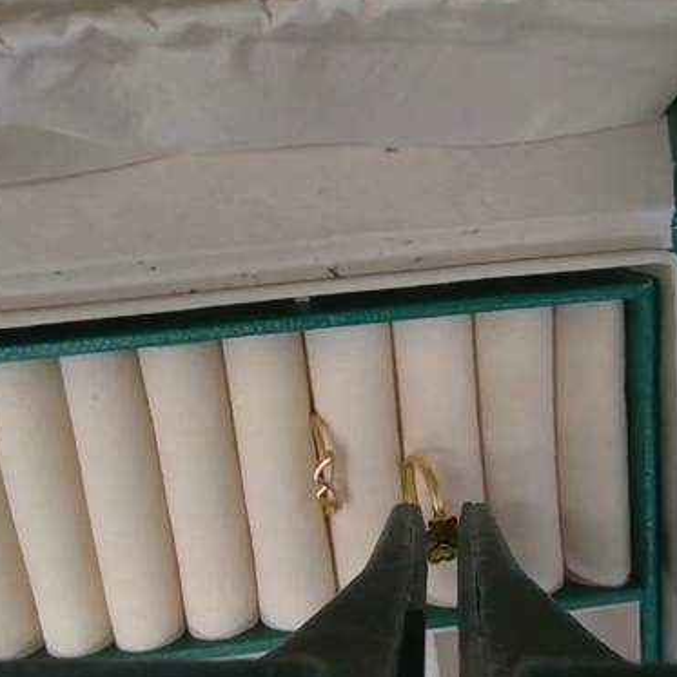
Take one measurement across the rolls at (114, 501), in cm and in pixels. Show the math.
Actual size ≈ 1.5 cm
Edges: (87, 507), (164, 492)
Size in pixels = sqrt((164 - 87)^2 + (507 - 492)^2) = 78 px
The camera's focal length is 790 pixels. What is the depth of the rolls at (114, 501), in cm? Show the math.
Depth = focal length * actual size / size in pixels = 790 * 1.5 / 78 = 15.2 cm
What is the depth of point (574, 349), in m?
0.16
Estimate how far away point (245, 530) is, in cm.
16.1
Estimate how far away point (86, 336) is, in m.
0.14
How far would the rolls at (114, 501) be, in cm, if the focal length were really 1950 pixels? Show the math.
Depth = focal length * actual size / size in pixels = 1950 * 1.5 / 78 = 37.5 cm
